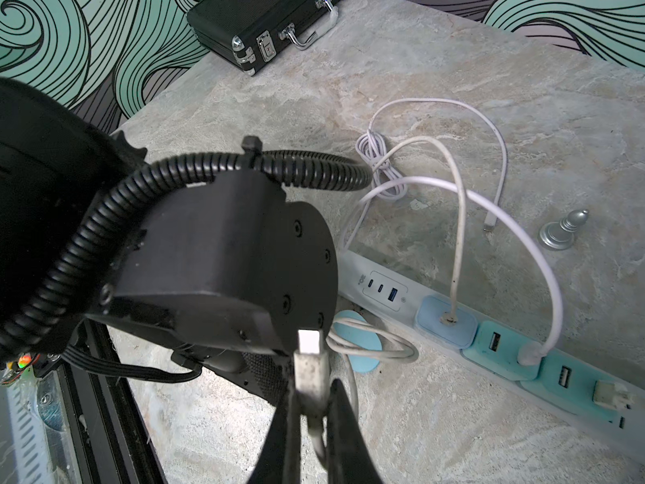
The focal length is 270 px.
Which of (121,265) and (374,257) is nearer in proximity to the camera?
(121,265)

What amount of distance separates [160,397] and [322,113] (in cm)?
43.0

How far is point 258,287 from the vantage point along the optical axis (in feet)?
0.257

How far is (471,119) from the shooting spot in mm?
382

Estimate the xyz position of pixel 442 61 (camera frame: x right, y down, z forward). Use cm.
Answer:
(18.7, -26.6, 43.7)

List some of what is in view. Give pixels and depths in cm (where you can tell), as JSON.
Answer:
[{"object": "white power strip", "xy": [350, 268], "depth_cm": 29.7}, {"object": "silver chess pawn", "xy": [562, 233], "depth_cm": 29.0}, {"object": "white cable plug", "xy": [309, 342]}]

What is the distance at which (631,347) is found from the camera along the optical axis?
0.259 metres

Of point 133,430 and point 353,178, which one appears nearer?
point 353,178

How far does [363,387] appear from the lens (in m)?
0.279

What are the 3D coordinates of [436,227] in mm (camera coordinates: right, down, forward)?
(135, -16, 332)

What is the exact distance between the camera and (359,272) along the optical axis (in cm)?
29.3

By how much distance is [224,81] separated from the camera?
52.7cm

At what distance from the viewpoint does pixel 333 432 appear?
7.1 centimetres

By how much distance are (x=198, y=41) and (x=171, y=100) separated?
0.513 feet

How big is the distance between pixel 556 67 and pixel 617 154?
0.148m

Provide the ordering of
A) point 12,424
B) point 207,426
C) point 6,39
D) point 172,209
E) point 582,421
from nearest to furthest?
point 172,209 → point 582,421 → point 207,426 → point 12,424 → point 6,39

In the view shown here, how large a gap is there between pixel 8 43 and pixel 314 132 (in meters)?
0.530

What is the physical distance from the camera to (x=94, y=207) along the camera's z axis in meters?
0.099
